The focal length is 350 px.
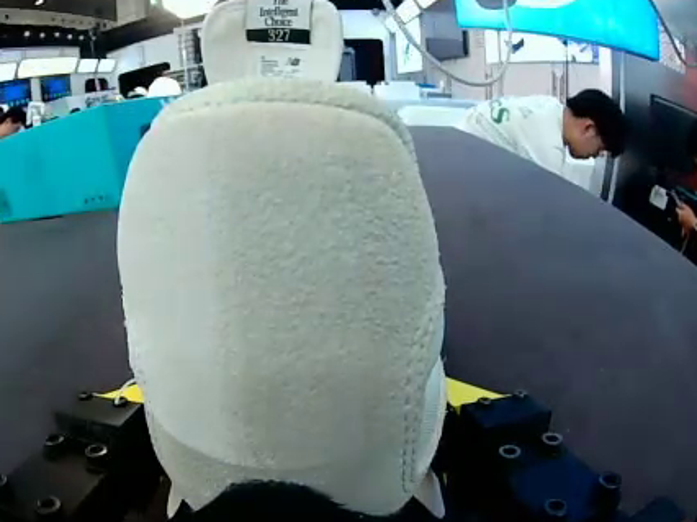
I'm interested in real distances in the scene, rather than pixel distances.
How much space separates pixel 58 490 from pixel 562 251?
0.332 metres

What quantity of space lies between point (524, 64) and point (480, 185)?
4.037m

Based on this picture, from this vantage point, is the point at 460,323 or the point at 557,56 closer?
the point at 460,323

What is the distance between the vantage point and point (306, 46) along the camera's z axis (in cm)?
14.8

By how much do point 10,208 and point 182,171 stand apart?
1.915ft

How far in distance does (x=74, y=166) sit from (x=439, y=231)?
0.443m

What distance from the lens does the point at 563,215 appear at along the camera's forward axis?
13.17 inches

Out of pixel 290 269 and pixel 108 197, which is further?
pixel 108 197

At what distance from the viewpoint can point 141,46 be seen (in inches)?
193.14

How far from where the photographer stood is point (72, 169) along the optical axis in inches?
13.13

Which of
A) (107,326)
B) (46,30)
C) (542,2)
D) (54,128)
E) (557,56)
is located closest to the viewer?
(107,326)

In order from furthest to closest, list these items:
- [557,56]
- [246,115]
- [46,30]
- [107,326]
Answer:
[46,30] → [557,56] → [107,326] → [246,115]

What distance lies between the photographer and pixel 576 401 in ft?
0.425

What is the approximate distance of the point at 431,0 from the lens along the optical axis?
15.238 ft

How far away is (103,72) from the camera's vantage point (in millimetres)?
5101

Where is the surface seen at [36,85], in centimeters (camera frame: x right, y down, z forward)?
(-586.2, -335.8, 392.7)

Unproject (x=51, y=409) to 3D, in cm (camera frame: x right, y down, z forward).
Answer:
(-14.3, 7.8, 11.2)

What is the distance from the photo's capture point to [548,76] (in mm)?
2892

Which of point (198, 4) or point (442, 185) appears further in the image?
point (198, 4)

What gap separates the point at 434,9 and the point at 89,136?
6.401 metres

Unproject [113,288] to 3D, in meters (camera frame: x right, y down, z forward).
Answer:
(-0.172, 0.023, 0.213)

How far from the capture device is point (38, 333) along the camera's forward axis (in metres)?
0.159

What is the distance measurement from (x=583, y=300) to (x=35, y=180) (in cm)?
63.2
